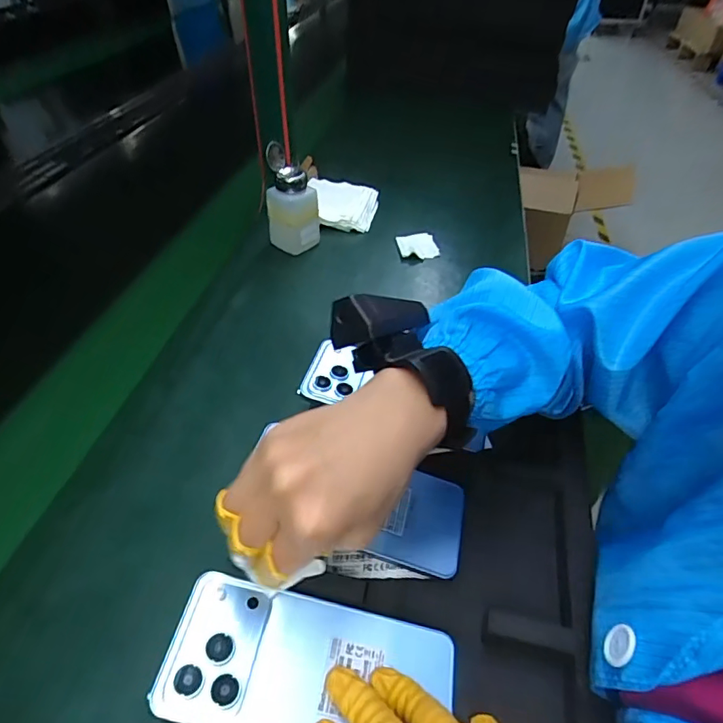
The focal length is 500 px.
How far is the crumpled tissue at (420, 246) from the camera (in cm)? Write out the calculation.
Endpoints: (398, 250), (436, 244)
Physical size ≈ 5.3 cm
Size in the image = √((436 − 398)² + (250 − 244)²) = 38 px
Distance from the camera = focal length × physical size ÷ size in the image = 500 × 5.3 ÷ 38 = 69.7 cm
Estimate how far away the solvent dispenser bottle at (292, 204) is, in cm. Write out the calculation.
Endpoints: (282, 145), (290, 255)
Physical size ≈ 14.3 cm
Size in the image = √((290 − 282)² + (255 − 145)²) = 110 px
Distance from the camera = focal length × physical size ÷ size in the image = 500 × 14.3 ÷ 110 = 65.0 cm
